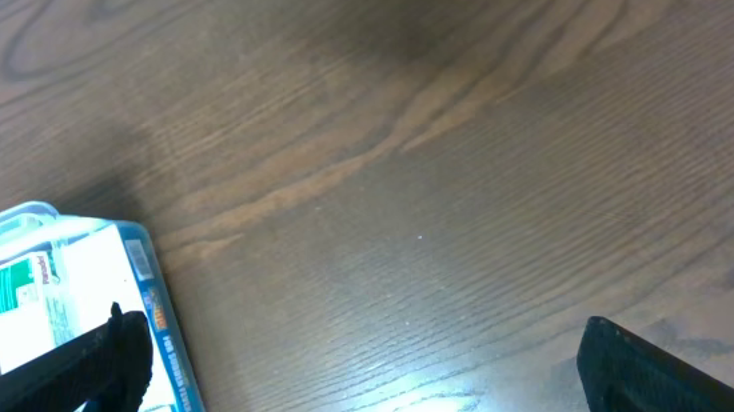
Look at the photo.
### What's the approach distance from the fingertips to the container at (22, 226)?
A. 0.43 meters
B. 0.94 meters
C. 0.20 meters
C

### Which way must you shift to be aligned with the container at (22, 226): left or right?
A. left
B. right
A

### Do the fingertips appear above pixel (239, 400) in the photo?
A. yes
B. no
A

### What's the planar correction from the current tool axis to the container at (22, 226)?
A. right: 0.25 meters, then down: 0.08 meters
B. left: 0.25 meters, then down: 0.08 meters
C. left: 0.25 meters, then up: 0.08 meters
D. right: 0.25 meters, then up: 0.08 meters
B

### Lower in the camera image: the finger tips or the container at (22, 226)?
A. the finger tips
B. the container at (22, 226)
A

